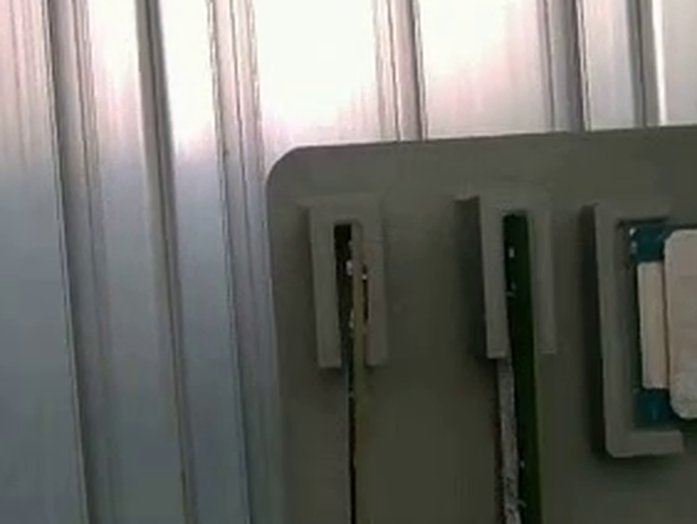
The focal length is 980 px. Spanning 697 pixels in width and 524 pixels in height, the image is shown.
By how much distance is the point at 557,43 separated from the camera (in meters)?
0.240

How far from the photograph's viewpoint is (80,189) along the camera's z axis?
0.233 meters

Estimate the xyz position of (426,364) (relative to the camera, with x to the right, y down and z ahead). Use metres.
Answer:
(0.018, 0.024, 0.230)

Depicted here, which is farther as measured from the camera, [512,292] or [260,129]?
[260,129]

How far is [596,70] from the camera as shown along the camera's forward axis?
0.240m

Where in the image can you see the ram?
[357,428]

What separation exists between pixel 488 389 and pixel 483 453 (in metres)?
0.015

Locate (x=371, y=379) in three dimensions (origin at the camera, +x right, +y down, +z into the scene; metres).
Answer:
(0.005, 0.028, 0.229)

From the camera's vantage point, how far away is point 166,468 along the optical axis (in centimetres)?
23.2

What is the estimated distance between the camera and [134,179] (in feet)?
0.763

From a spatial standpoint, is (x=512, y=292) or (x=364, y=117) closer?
(x=512, y=292)

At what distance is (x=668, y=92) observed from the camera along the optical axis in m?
0.241

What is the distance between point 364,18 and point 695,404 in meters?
0.118

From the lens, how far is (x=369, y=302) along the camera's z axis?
20.8 centimetres

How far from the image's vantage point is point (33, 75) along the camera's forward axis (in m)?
0.231

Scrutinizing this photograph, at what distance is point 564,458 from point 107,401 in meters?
0.110

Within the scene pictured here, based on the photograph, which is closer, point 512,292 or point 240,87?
point 512,292

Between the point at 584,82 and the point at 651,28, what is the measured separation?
0.069 feet
